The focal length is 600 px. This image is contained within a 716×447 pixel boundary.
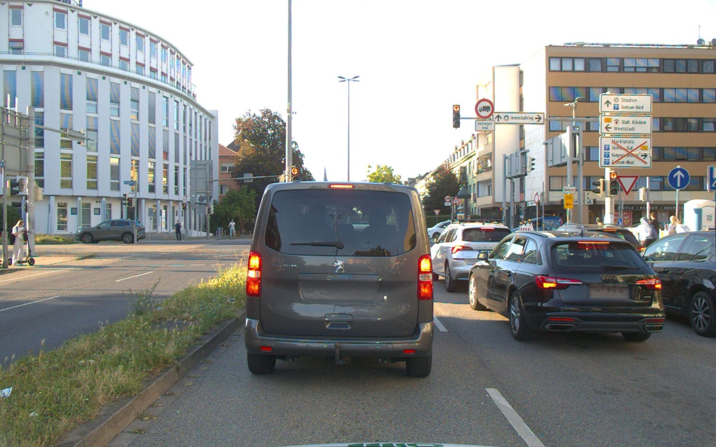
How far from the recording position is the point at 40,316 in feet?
32.9

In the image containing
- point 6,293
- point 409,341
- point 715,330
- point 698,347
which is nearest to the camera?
point 409,341

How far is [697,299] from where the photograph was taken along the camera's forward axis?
8.89m

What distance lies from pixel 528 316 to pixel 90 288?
1090 cm

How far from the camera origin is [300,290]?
18.2 feet

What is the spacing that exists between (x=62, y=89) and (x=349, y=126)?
1080 inches

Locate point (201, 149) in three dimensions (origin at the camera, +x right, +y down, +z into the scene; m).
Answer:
(-21.52, -8.86, 79.96)

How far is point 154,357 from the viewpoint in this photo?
5699 mm

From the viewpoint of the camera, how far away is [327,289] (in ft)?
18.1

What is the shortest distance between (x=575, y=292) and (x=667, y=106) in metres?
61.2

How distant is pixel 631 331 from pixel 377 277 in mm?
4155

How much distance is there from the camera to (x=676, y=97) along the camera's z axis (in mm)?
60712

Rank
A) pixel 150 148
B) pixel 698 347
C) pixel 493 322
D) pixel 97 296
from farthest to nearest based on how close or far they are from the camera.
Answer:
pixel 150 148, pixel 97 296, pixel 493 322, pixel 698 347

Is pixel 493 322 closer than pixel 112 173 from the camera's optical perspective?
Yes

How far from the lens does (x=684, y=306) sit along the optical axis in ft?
30.7

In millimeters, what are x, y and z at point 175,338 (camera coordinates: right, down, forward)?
(-2109, 1270, 6755)

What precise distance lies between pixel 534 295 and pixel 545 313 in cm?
28

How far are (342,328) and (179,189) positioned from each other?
68.7m

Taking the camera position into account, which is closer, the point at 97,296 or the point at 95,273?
the point at 97,296

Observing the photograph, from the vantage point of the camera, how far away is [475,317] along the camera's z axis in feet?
32.8

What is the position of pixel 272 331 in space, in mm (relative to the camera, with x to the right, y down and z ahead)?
(-850, 986, 5587)

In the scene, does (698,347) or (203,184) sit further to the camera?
(203,184)

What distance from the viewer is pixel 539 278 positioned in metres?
7.65
